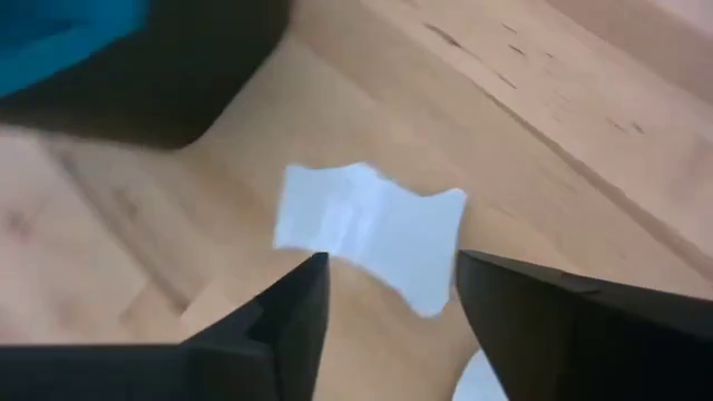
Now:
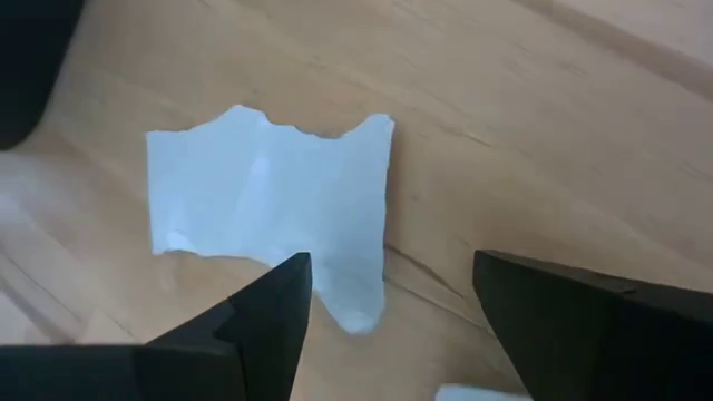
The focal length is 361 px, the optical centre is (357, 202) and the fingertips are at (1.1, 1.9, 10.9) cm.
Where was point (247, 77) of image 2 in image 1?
[367, 145]
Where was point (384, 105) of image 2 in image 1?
[460, 184]
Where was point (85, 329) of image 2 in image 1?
[196, 296]
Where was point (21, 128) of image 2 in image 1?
[188, 140]
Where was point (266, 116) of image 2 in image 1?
[377, 173]
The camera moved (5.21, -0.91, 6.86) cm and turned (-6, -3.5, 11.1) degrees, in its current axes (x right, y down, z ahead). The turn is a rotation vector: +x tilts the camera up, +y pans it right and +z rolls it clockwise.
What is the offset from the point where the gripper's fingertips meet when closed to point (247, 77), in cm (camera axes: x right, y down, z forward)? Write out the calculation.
Same point in image 1: (367, 145)
Lens distortion: small
With the camera's turn undone = (367, 145) rotated by (6, 3.5, -11.1) degrees = (374, 102)
Shift in x = 374 − 247 = 127 px
Pixels from centre = 374 − 357 = 17 px
Depth = (focal length × move right − pixels from centre × move ahead) / shift = (361 × 5.21 − 17 × 6.86) / 127 = (1880.81 − 116.62) / 127 = 1764.19 / 127 = 13.9 cm
Right of the camera = (x − centre x) × depth / focal length = (247 − 357) × 13.9 / 361 = -4.2 cm
Down from the camera = (y − centre y) × depth / focal length = (77 − 202) × 13.9 / 361 = -4.8 cm
From the fingertips = (right, down, depth) − fingertips = (-4.2, -4.8, 13.9) − (1.1, 1.9, 10.9) = (-5.3, -6.7, 3.0) cm
Would the fingertips close on that exact spot? no
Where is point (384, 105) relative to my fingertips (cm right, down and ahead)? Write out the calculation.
Same point in image 1: (460, 184)
Lens distortion: small
With the camera's turn undone = (460, 184) rotated by (6, 3.5, -11.1) degrees = (476, 123)
Shift in x = 476 − 384 = 92 px
Pixels from centre = 476 − 357 = 119 px
Depth = (focal length × move right − pixels from centre × move ahead) / shift = (361 × 5.21 − 119 × 6.86) / 92 = (1880.81 − 816.34) / 92 = 1064.47 / 92 = 11.6 cm
Right of the camera = (x − centre x) × depth / focal length = (384 − 357) × 11.6 / 361 = 0.9 cm
Down from the camera = (y − centre y) × depth / focal length = (105 − 202) × 11.6 / 361 = -3.1 cm
From the fingertips = (right, down, depth) − fingertips = (0.9, -3.1, 11.6) − (1.1, 1.9, 10.9) = (-0.2, -5.0, 0.7) cm
Would the fingertips close on that exact spot? no
